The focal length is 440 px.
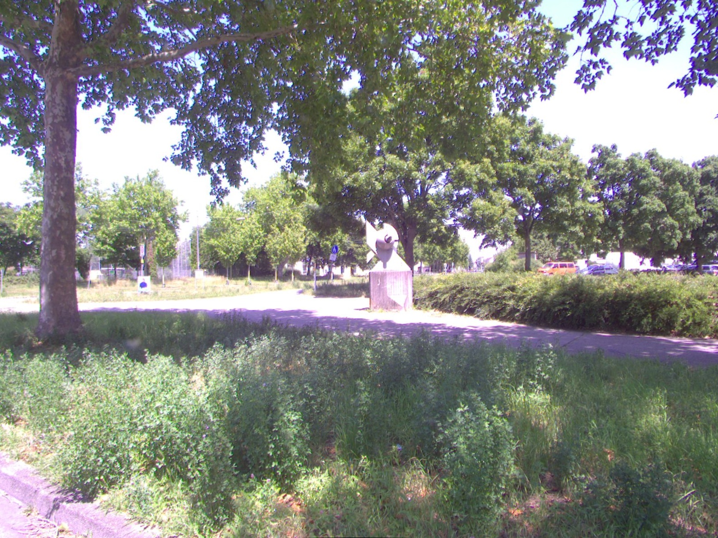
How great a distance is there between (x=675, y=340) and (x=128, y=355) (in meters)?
10.2

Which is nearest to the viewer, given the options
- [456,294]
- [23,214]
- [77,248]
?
[77,248]

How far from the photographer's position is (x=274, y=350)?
6955mm

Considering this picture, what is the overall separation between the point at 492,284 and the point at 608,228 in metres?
25.5

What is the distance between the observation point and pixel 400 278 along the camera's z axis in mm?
16009

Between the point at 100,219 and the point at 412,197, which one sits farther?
the point at 100,219

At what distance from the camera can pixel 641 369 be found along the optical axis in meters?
5.91

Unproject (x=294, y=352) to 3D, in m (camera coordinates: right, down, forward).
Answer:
(-1.06, 1.32, 7.21)

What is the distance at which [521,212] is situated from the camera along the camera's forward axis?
30.0 meters

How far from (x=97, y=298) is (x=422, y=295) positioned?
58.7 feet

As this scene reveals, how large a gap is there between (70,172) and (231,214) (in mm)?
55512

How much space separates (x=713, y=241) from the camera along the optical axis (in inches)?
1284

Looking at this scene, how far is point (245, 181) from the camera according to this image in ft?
43.1

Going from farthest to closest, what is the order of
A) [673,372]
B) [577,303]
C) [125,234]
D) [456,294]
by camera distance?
[125,234]
[456,294]
[577,303]
[673,372]

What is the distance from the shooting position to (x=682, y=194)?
28.9 meters

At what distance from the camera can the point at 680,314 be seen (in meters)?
9.25

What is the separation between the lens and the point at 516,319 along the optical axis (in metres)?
12.2

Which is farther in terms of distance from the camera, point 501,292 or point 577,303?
point 501,292

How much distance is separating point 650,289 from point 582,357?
4.55 meters

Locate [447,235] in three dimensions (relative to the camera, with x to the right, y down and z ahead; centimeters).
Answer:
(610, -225, 3054)

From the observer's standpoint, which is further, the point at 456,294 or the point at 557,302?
the point at 456,294

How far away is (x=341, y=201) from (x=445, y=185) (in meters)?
5.96

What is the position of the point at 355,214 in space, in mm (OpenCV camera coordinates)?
(-228, -2913, 24382)
